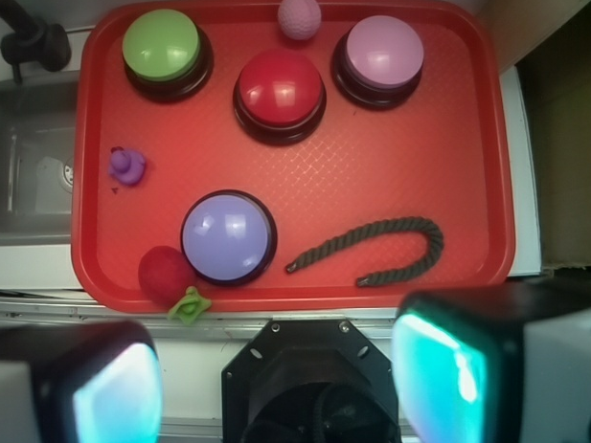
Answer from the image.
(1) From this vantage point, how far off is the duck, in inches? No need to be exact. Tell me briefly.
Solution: Depth: 11 inches.
